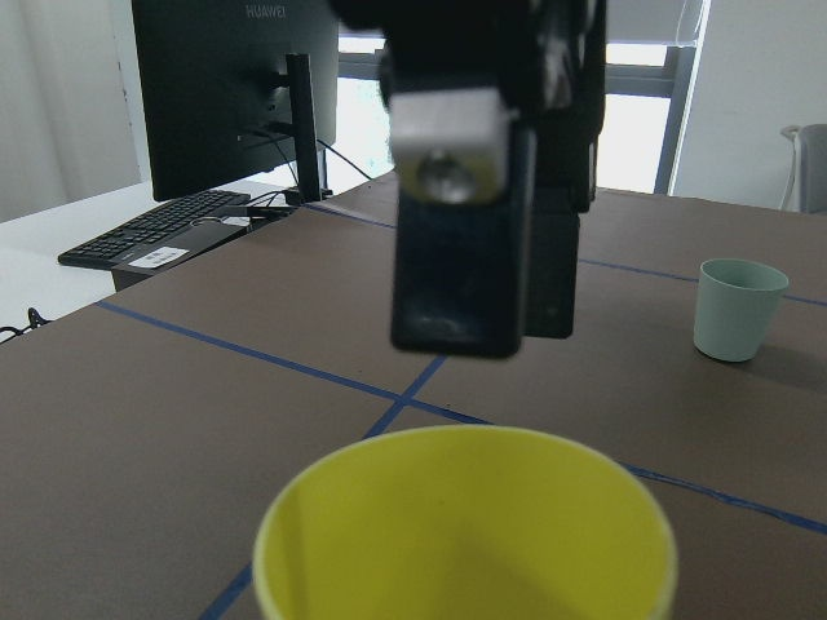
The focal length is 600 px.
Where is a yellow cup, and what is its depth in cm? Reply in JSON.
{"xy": [443, 522], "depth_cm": 14.2}
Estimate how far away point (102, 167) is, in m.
2.159
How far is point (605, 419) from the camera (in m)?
0.504
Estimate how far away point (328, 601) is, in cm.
12.7
